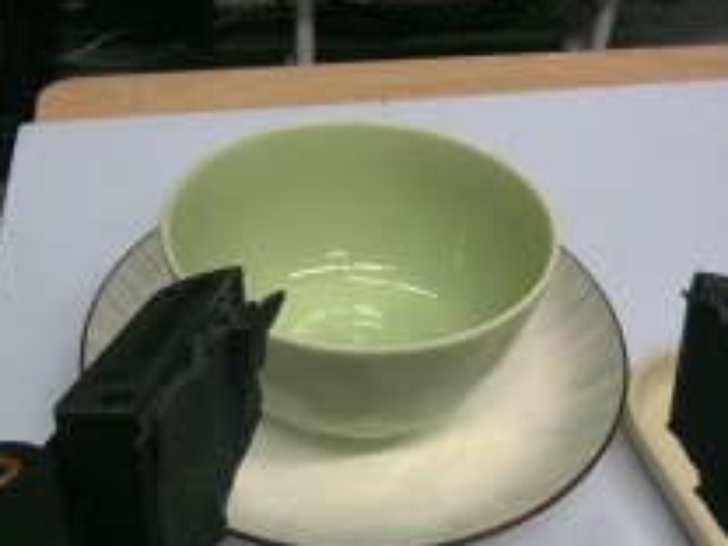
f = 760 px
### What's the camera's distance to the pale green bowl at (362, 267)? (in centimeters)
30.1

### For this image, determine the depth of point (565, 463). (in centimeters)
22.8

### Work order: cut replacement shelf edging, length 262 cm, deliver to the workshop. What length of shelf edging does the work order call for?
The work order calls for 262 cm of shelf edging.

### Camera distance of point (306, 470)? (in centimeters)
24.1

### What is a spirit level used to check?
A spirit level is used to check whether a surface is perfectly horizontal or vertical.

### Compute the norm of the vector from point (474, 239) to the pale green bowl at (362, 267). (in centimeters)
4.9

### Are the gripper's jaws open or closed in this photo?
The gripper's jaws are open.

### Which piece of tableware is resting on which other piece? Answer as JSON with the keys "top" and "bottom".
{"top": "green bowl", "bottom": "cream plate with a dark rim"}

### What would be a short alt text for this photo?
Green bowl on a dark-rimmed plate

